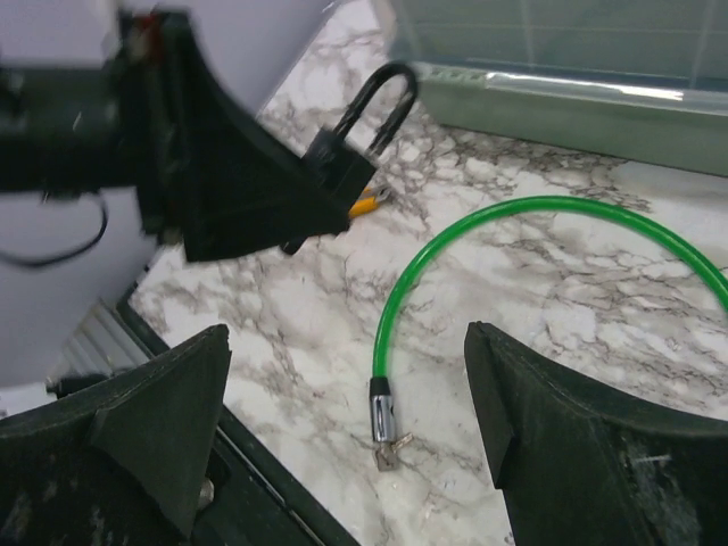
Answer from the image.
<question>Is the spot at <415, 388> more distant from the camera than 200 millimeters? Write 1 for yes and 0 for no.</question>
<answer>1</answer>
<question>Measure how far the spot at <449, 338> and the spot at <636, 151> are from each other. Reply in plain English.</question>
<answer>From the spot at <449, 338> to the spot at <636, 151> it is 232 millimeters.</answer>
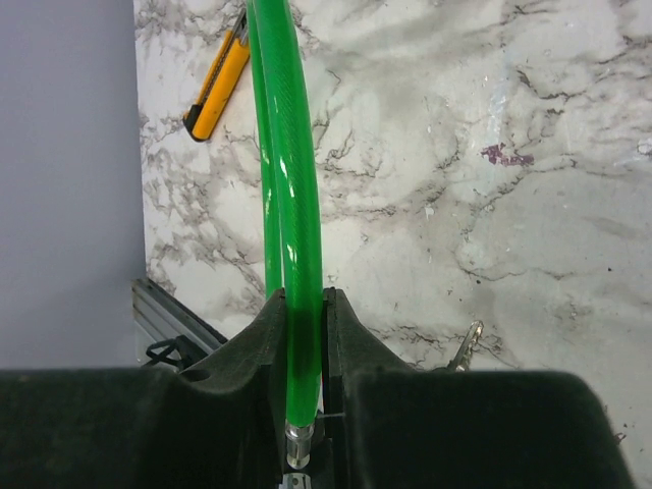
<question>Is the spot at <571, 309> more distant from the camera than 100 millimeters? Write 1 for yes and 0 for no.</question>
<answer>1</answer>
<question>Measure how far the spot at <310, 139> and the spot at <201, 367> are from each other. Reply in plain English.</question>
<answer>From the spot at <310, 139> to the spot at <201, 367> it is 67 millimeters.</answer>
